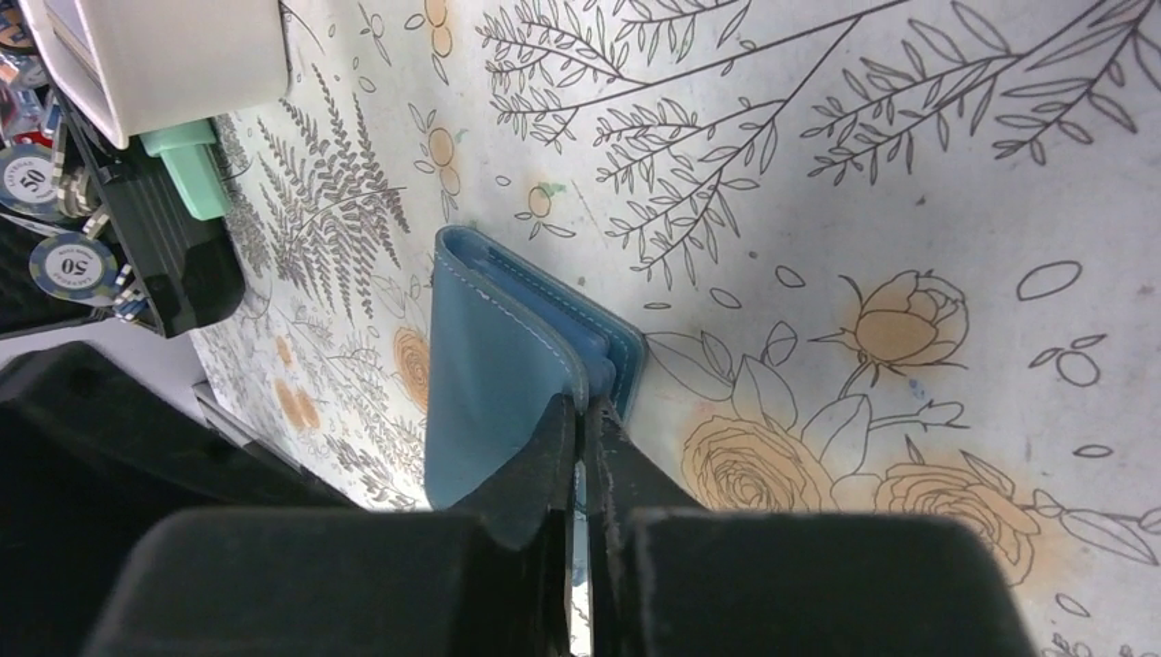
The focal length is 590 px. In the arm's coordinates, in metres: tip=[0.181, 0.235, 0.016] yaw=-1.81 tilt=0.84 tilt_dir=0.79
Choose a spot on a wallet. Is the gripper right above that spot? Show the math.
Wallet: pixel (530, 345)
Where the gripper would land: (619, 386)
Offset right in the image ≈ -0.015 m
Offset up in the image ≈ 0.014 m
Image right, in the arm's axes = (cos(yaw), sin(yaw)) = (cos(-1.81), sin(-1.81)) = (-0.237, -0.972)
Image up, in the arm's axes = (-sin(yaw), cos(yaw)) = (0.972, -0.237)
Move = offset right · image right + offset up · image up = -0.015 · (-0.237, -0.972) + 0.014 · (0.972, -0.237) = (0.017, 0.011) m
New position = tip + move = (0.181, 0.235) + (0.017, 0.011) = (0.198, 0.246) m
Distance to move = √(0.017² + 0.011²) = 0.02025 m
Lined up (within 0.02 m)? 0.02025 ≥ 0.02, so no
